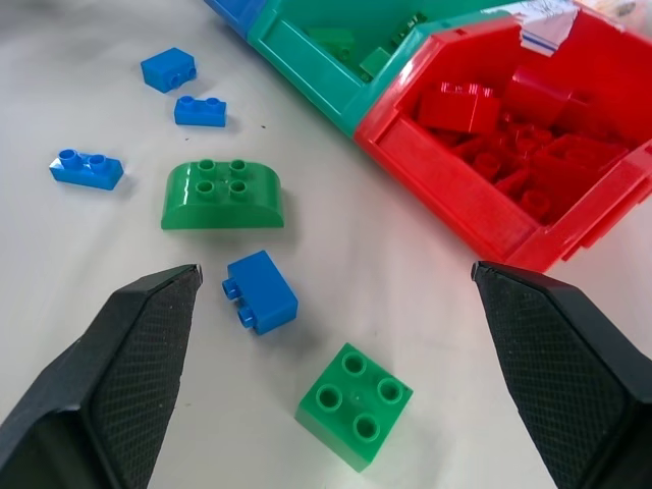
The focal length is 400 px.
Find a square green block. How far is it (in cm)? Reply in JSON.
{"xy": [355, 404], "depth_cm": 14.7}
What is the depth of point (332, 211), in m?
0.230
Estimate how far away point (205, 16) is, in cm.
34.9
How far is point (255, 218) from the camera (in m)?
0.210
